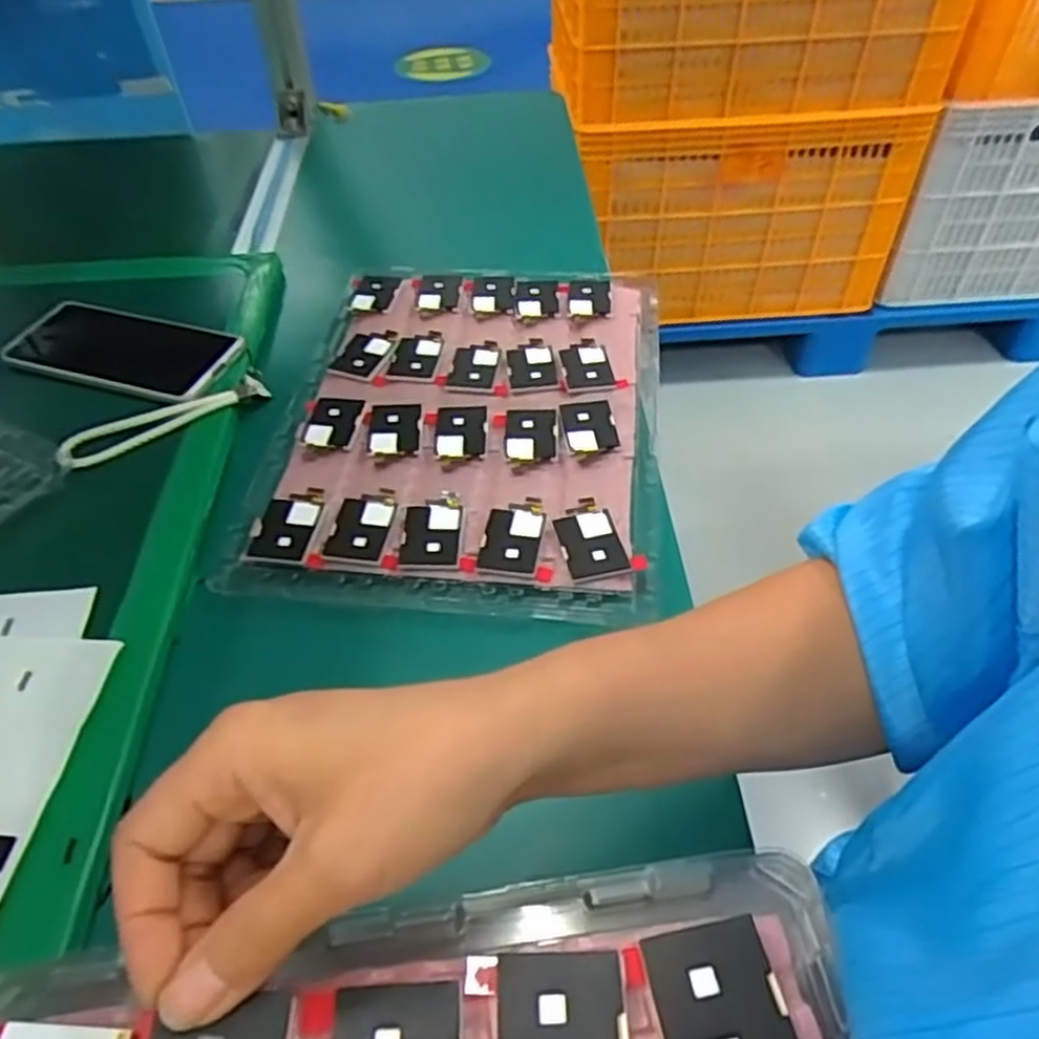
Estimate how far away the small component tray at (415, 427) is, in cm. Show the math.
Edges: (233, 567), (648, 567)
True span ~ 28.4 cm
Apparent span = 648 - 233 = 415 px
Focal length ~ 780 px
Distance = focal length * true span / apparent span = 780 * 28.4 / 415 = 53.4 cm
